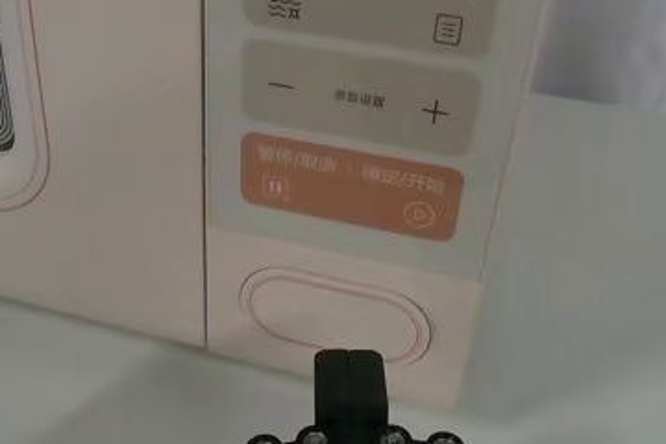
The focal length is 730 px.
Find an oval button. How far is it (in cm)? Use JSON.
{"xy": [302, 308], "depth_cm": 21.7}
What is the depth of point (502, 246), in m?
0.316
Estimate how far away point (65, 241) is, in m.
0.231
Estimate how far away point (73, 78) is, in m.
0.200
